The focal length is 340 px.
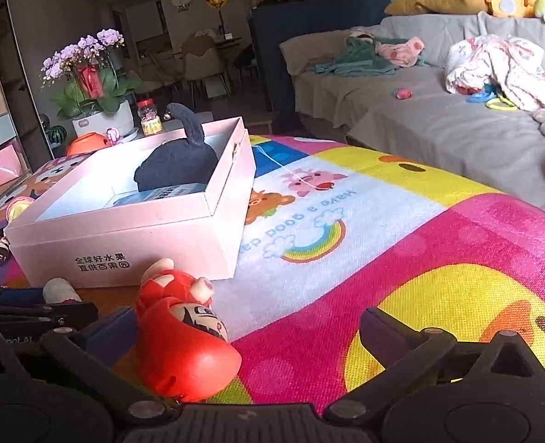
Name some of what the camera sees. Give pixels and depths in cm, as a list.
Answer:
- play mat (426, 248): 20.8 cm

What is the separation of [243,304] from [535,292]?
181 mm

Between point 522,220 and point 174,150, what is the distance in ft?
1.016

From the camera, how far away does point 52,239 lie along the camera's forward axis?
8.58 inches

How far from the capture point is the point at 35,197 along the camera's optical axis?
0.455 m

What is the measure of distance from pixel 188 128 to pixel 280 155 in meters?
0.144

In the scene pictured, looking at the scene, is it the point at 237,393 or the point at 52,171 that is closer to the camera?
the point at 237,393

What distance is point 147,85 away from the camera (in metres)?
3.742

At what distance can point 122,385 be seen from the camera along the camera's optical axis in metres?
0.060

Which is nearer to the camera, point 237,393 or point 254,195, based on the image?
point 237,393

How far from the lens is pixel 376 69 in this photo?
1290 millimetres

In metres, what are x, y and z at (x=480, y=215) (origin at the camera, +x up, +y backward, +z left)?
(0.005, -0.223, -0.157)

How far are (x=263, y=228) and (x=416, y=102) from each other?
82.3 centimetres

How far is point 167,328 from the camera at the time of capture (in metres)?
0.135

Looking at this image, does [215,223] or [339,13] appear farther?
[339,13]

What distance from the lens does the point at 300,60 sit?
1.843 meters

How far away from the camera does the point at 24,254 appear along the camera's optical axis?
0.757 feet

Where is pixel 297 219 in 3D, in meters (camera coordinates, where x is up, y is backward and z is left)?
(0.002, -0.280, -0.020)
